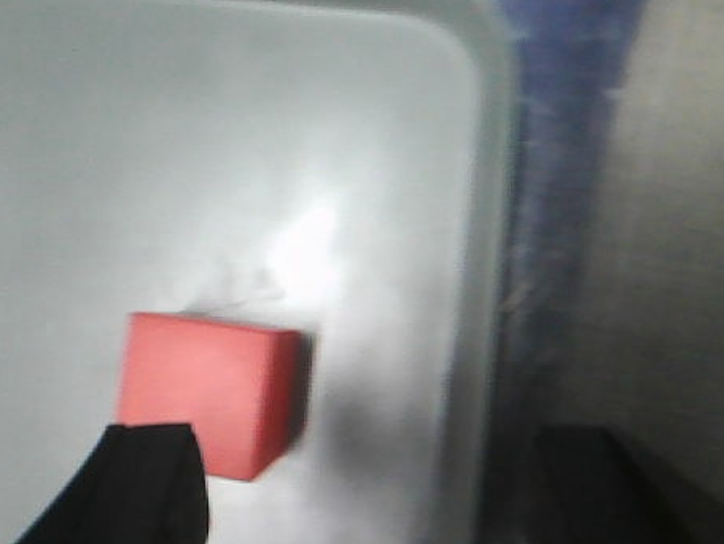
Pixel (291,172) and pixel (185,425) differ in depth, and the closer of them is pixel (185,425).
The depth of pixel (261,532) is 217 mm.
The distance from the camera to pixel (498,7) is 224 mm.
Going straight from pixel (261,532) to pixel (221,67) covers 131 mm.
